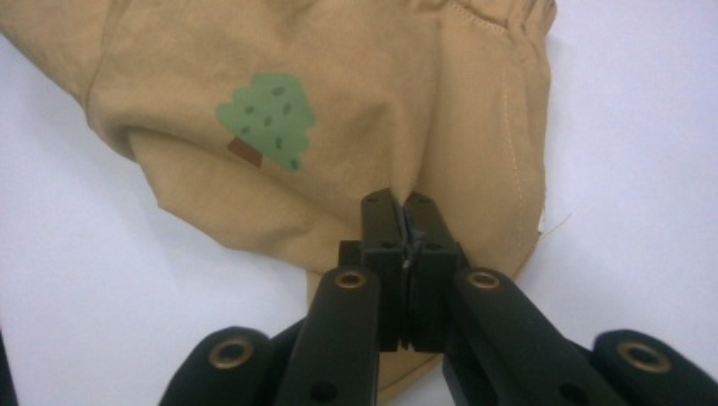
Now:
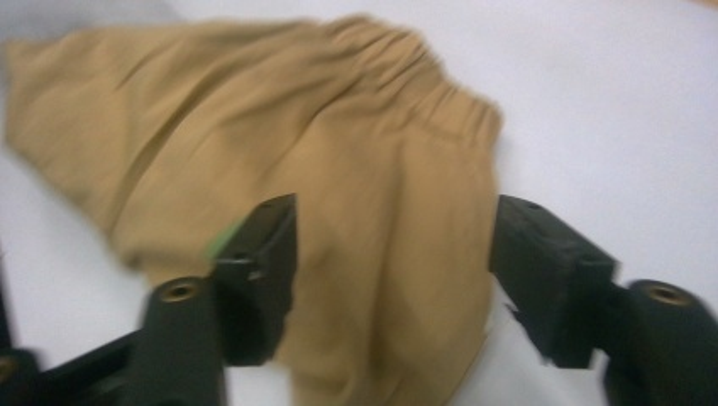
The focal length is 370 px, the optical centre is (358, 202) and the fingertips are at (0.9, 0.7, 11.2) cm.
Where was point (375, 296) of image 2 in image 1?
[416, 178]
